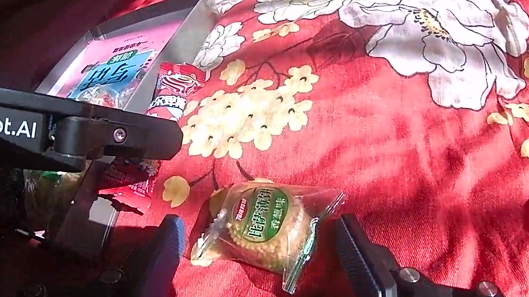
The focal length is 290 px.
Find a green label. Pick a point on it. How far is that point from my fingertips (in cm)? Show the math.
Where the fingertips would meet: pixel (263, 222), depth ≈ 12.9 cm
Green label: pixel (259, 214), depth ≈ 11.2 cm
Ahead = object depth − fingertip depth = 11.2 − 12.9 = -1.7 cm
Right of the fingertips ≈ -0.2 cm
Down from the fingertips ≈ -0.8 cm
Total distance = √(ahead² + right² + down²) = √((-1.7)² + (-0.2)² + (-0.8)²) = 1.9 cm
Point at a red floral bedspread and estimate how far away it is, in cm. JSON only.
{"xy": [412, 70], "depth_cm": 14.8}
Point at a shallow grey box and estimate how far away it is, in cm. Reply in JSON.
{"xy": [90, 220], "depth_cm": 14.4}
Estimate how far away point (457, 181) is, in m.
0.109
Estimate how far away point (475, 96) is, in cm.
13.3
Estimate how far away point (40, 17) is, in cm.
42.8
